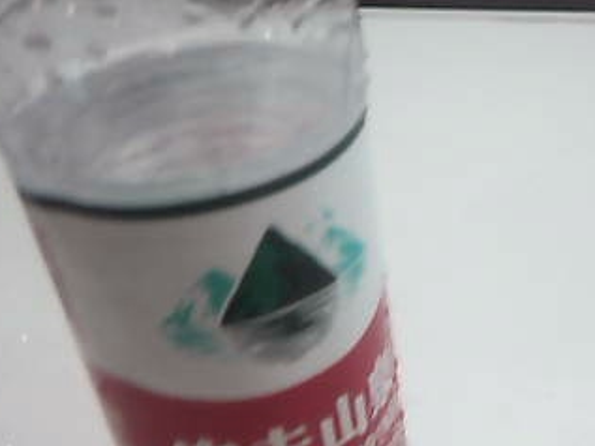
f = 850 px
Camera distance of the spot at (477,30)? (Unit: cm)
about 53.3 centimeters
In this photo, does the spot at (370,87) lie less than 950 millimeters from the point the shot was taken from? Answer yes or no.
yes
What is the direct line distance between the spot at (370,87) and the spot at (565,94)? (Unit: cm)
about 10.9 centimeters
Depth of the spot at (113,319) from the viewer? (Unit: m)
about 0.145 meters
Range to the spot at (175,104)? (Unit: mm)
about 128 millimeters
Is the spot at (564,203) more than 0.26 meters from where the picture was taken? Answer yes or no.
yes
